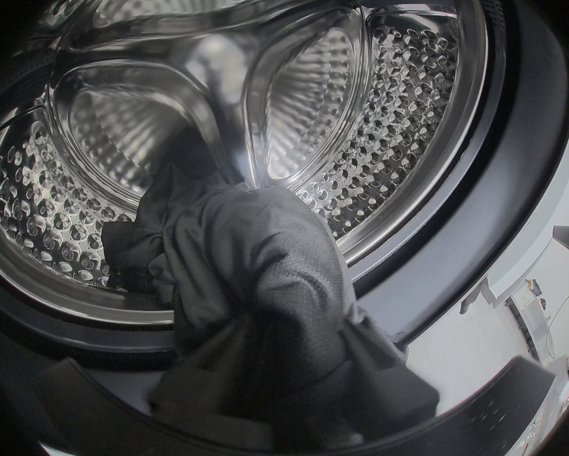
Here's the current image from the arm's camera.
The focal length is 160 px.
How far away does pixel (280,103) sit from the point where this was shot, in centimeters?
20.9 centimeters
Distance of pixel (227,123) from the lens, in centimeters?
19.5 centimeters
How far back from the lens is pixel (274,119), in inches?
8.9 inches
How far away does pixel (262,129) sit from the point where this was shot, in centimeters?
22.8 centimeters
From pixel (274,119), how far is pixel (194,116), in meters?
0.117 meters
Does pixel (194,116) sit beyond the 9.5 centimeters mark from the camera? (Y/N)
Y
